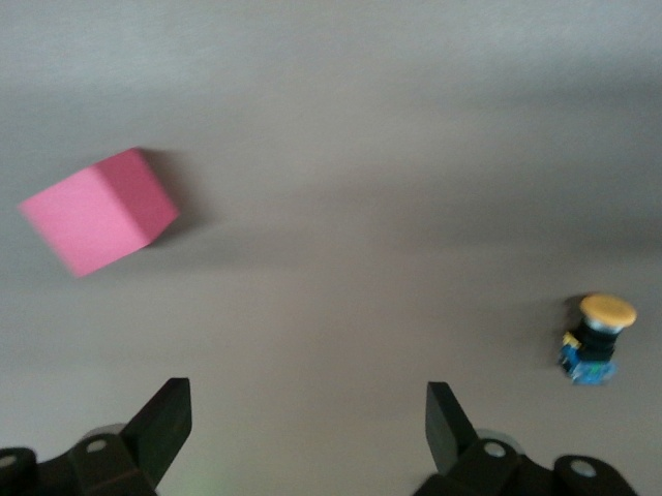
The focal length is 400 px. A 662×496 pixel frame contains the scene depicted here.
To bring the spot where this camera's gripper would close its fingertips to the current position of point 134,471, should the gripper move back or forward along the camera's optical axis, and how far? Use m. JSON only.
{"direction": "back", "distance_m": 0.077}

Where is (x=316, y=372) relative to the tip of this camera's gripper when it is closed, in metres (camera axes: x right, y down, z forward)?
(-0.007, 0.053, 0.221)

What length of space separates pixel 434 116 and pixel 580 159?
117 mm

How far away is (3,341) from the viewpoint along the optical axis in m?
0.372

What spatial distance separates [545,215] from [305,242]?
0.192 m

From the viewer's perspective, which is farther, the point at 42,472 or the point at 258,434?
the point at 258,434

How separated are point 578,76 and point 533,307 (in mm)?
188

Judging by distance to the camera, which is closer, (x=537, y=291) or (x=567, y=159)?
(x=567, y=159)

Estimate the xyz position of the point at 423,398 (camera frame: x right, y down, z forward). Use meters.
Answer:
(0.089, 0.146, 0.399)

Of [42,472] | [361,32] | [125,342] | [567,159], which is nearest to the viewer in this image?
[42,472]

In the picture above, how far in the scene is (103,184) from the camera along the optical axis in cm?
24.8

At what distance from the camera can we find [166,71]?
0.895 feet

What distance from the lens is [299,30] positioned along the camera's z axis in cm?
26.2

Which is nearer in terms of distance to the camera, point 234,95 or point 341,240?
point 234,95

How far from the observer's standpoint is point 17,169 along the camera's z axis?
302 mm

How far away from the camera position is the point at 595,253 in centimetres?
33.0

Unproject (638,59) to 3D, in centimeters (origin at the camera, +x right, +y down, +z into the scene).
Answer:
(20.5, -13.0, 26.9)

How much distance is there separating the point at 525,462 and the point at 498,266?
0.251 meters

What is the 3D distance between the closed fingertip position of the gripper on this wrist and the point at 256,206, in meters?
0.186

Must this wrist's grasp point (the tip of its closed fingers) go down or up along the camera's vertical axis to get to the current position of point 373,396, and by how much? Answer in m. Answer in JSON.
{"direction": "down", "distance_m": 0.081}

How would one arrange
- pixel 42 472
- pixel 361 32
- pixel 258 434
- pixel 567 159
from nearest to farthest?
pixel 42 472, pixel 361 32, pixel 567 159, pixel 258 434

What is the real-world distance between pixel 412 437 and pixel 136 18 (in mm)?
440

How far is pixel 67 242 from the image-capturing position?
0.264 m

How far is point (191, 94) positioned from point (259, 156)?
0.202 ft

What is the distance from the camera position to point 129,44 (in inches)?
10.47

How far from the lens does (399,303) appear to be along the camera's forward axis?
352 mm

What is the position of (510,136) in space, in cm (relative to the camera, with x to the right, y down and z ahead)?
(12.8, -8.4, 29.0)
